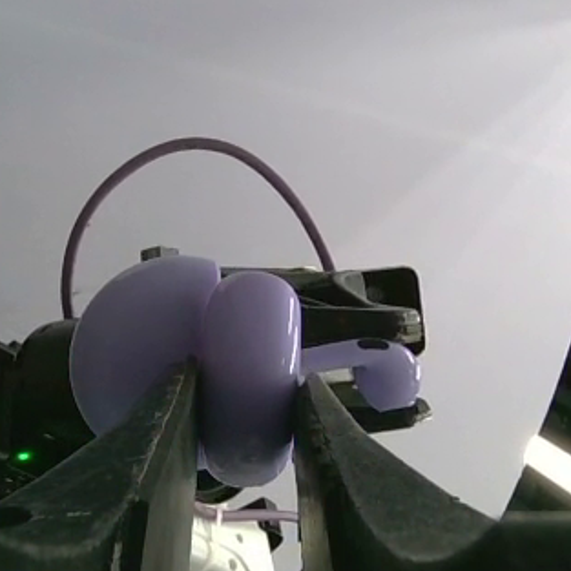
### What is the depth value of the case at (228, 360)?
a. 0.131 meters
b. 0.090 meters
a. 0.131 meters

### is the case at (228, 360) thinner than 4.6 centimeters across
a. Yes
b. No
a. Yes

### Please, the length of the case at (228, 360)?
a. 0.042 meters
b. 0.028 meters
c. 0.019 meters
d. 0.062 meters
a. 0.042 meters

